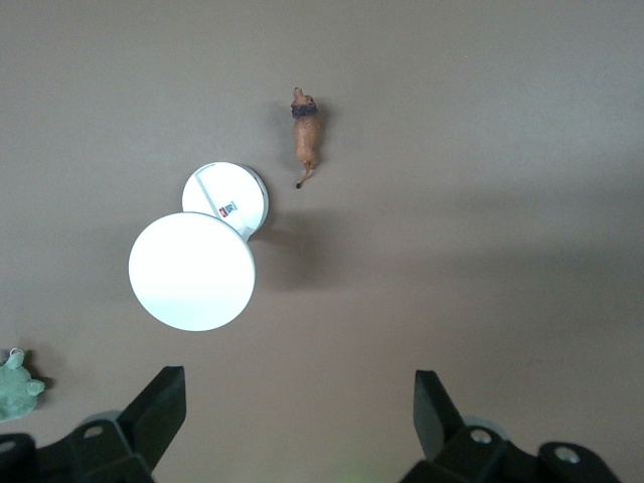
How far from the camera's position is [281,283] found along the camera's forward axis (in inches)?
23.80

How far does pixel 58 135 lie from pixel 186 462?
574 millimetres

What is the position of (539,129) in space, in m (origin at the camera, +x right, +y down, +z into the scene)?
(0.301, -0.164, 0.543)

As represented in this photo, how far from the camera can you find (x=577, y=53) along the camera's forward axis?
523 millimetres

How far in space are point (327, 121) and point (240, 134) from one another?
12.6 centimetres

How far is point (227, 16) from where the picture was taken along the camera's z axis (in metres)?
0.53

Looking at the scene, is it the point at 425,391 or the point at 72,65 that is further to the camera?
the point at 72,65

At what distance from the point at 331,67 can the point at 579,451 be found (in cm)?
53.8

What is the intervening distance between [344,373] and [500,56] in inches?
20.44

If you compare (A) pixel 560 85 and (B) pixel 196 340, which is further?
(B) pixel 196 340

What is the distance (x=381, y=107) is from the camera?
54.8 cm

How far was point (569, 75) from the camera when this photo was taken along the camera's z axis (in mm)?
528

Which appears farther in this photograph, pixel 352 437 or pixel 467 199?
pixel 352 437

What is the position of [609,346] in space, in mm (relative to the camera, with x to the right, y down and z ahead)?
(442, 157, 600)

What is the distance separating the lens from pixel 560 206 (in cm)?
56.3

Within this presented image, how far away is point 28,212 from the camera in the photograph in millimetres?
600

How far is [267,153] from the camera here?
22.32 inches

